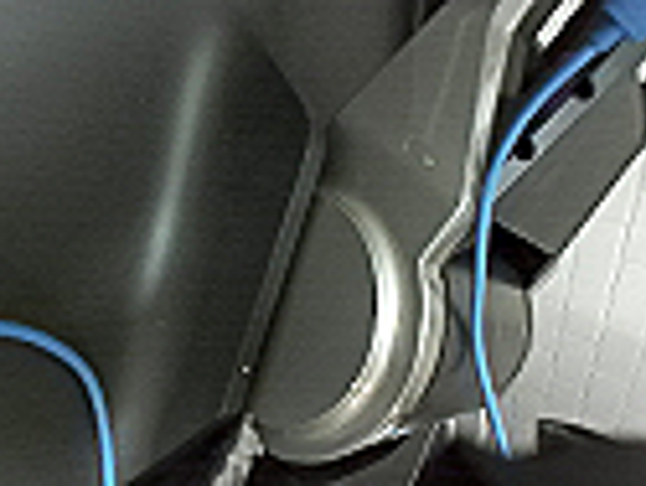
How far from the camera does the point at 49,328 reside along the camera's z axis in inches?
6.21

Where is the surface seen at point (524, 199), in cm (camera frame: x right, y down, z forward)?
(8.1, -1.8, 19.1)

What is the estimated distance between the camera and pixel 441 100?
0.186 m

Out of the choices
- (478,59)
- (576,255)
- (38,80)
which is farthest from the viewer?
(576,255)

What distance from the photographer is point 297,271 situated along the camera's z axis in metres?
0.193

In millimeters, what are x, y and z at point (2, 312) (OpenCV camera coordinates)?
(-105, 23, 146)

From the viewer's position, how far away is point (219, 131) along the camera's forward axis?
0.635 feet

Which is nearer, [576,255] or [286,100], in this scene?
[286,100]

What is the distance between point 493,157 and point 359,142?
0.177 ft

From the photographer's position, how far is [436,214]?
17.3cm

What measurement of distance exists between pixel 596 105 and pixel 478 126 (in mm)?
45

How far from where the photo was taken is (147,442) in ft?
0.619

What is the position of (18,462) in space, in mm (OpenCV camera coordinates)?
(-109, 78, 157)

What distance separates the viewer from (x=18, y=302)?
0.488 ft

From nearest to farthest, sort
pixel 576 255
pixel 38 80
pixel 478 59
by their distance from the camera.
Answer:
pixel 38 80 → pixel 478 59 → pixel 576 255

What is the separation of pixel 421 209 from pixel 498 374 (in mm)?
125

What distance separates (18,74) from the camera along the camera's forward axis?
0.461 ft

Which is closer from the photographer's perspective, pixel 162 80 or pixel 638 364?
pixel 162 80

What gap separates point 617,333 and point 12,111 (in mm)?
1137

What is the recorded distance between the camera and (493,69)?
0.185 m

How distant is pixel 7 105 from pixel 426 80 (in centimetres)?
15.1

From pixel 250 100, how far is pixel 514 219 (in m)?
0.121
